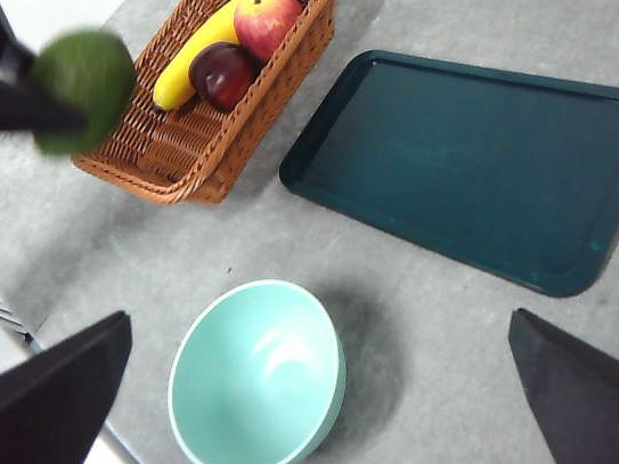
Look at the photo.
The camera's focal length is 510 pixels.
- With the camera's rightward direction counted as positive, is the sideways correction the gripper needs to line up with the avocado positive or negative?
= negative
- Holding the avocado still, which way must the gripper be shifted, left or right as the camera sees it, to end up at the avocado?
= left
